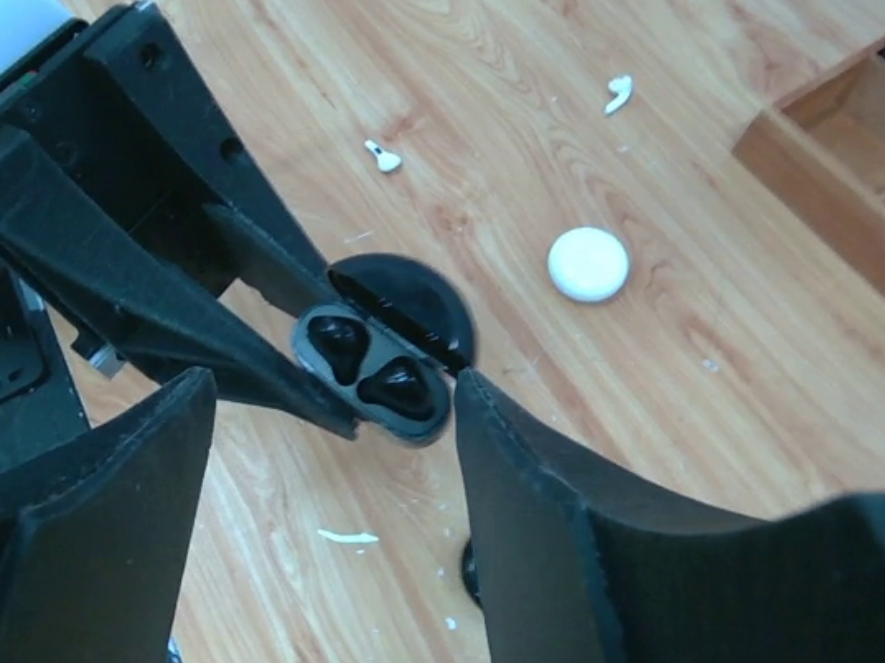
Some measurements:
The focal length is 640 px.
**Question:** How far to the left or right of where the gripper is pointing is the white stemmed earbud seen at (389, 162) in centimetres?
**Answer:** right by 2.7 cm

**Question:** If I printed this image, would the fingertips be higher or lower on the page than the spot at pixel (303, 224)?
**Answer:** lower

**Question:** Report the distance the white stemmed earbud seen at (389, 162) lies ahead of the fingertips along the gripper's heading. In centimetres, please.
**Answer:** approximately 29.4 cm

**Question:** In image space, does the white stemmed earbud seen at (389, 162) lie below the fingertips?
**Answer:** no

